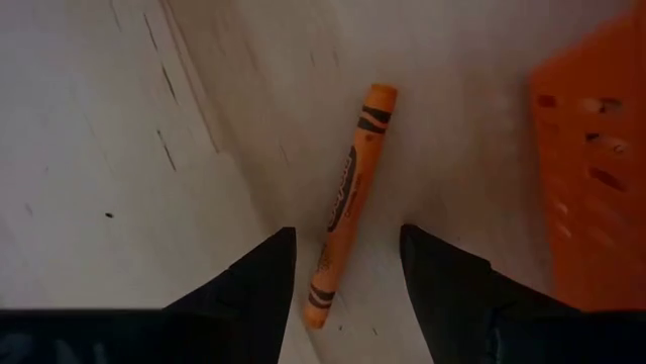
1. Estimate the actual length of the orange crayon. (in cm)
close to 8.3 cm
2. Estimate the camera's range to the orange crayon. (in cm)
9.3 cm.
